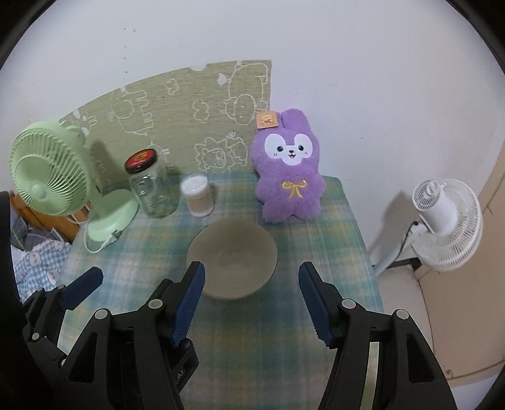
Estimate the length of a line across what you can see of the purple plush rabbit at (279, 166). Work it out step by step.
Real size ≈ 12.4 cm
Edge pixels: (255, 170), (319, 161)
Apparent size = √((319 − 255)² + (170 − 161)²) = 65 px
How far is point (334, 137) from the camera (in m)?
0.401
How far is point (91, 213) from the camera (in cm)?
40.0
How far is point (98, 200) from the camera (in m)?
0.368
